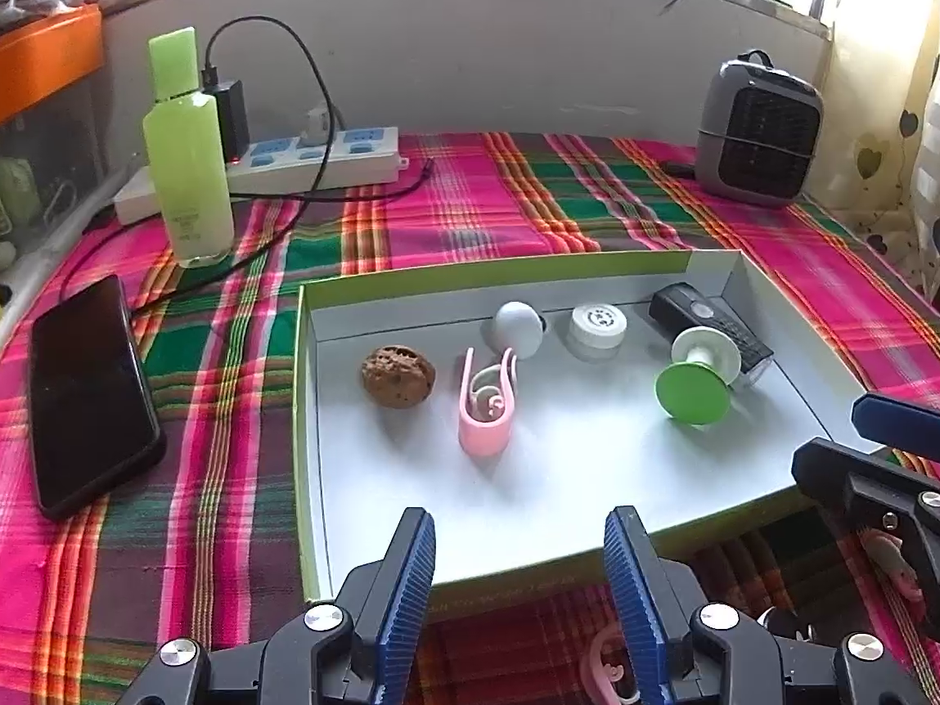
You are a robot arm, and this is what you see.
Input: To shift a zoomed-in viewing window from the brown walnut over to the black phone, would the window move left or right?
Output: left
Input: If the brown walnut and the green bottle at x=188, y=163 got mixed up and traded places, where would the green bottle at x=188, y=163 sit relative to the brown walnut afterward, right or left?
Output: right
Input: Which horizontal direction in the camera image points from the power strip toward the white knob: right or left?
Output: right
Input: With 12 o'clock as straight ahead, which is closer to the direction of the grey heater for a viewer in front of the camera looking back at it: 3 o'clock or 9 o'clock?
Output: 9 o'clock
Input: From the camera's view, would pushing the power strip on its left side make it slide toward the black phone?
Output: no
Input: If this photo were flipped upside down, would the power strip appear above the brown walnut?
Output: no
